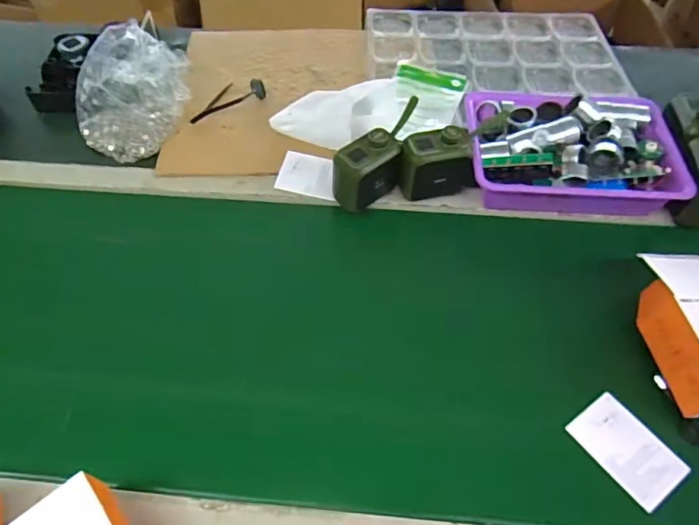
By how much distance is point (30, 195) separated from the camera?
0.780 m

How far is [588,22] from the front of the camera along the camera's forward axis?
0.983 m

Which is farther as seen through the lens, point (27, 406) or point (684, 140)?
point (27, 406)

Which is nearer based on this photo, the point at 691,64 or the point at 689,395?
the point at 689,395

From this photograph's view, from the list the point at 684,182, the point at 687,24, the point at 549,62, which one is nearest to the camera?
the point at 684,182

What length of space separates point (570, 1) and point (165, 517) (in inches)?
68.42

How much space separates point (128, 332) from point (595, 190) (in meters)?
0.716

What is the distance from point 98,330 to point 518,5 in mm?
1474

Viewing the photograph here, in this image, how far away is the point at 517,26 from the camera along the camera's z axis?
96.9cm

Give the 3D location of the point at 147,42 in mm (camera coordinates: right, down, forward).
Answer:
(-316, -342, 769)

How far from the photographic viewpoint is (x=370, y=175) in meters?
0.645

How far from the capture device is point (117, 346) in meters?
0.797

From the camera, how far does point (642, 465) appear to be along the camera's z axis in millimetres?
520

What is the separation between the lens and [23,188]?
79.2 centimetres

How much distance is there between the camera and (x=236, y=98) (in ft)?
2.718

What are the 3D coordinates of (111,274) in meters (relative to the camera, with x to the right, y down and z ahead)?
(-0.381, 0.018, 0.787)

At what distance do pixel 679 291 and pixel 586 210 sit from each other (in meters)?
0.191

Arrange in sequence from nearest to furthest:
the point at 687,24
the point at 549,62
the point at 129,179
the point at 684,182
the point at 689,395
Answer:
the point at 689,395, the point at 684,182, the point at 129,179, the point at 549,62, the point at 687,24

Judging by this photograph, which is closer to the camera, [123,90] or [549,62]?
[123,90]

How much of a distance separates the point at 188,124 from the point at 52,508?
56.9 cm

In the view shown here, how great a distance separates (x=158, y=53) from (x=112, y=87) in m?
0.089

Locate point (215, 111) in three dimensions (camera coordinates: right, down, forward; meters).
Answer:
(-0.222, -0.247, 0.815)

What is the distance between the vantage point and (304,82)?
0.867m
